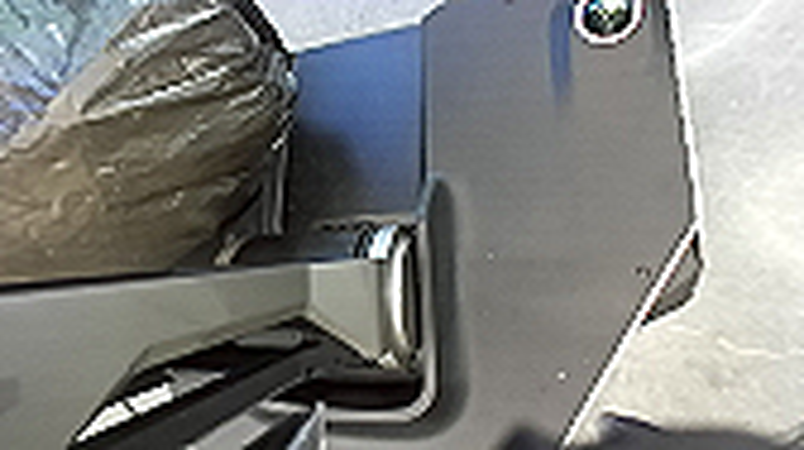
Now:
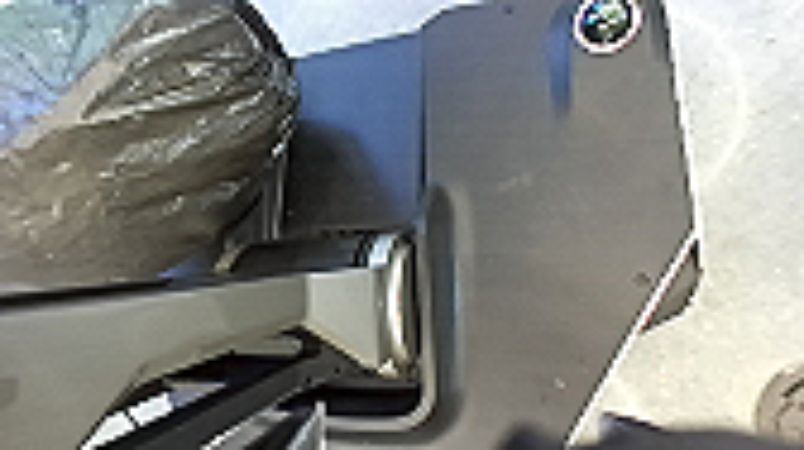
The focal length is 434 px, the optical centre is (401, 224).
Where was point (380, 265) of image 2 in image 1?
[380, 257]
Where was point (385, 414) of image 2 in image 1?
[385, 406]
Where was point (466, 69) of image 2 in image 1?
[466, 61]
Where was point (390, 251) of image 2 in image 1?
[390, 245]
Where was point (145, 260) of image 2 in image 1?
[146, 255]
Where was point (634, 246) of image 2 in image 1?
[635, 238]
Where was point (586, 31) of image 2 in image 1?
[586, 21]
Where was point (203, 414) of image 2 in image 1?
[198, 404]
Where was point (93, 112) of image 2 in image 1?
[92, 108]
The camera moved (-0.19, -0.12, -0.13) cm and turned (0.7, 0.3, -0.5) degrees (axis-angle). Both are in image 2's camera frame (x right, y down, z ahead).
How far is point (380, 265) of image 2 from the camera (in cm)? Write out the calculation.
Same point in image 1: (380, 257)
Lens distortion: small
Without the rotation = (380, 257) rotated by (-0.7, -0.3, 0.5) degrees = (377, 262)
Disparity in x = 377 - 380 = -3 px, too small to triangulate
Depth by eye ~ 32.2 cm
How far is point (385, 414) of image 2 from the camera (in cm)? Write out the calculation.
Same point in image 1: (385, 406)
Lens distortion: small
Without the rotation = (385, 406) rotated by (-0.7, -0.3, 0.5) degrees = (381, 412)
Disparity in x = 381 - 385 = -4 px, too small to triangulate
Depth by eye ~ 37.4 cm
